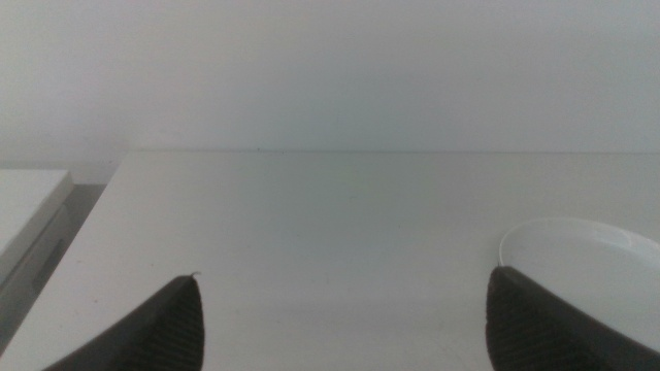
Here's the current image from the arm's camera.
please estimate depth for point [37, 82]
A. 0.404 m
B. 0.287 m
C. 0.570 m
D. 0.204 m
C. 0.570 m
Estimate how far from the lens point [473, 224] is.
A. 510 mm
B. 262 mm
A. 510 mm
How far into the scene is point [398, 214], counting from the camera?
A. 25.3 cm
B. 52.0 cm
B. 52.0 cm
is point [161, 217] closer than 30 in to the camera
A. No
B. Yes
B. Yes
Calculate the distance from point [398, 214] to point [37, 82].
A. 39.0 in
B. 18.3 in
B. 18.3 in
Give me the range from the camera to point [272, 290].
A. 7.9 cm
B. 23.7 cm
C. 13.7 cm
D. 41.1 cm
D. 41.1 cm
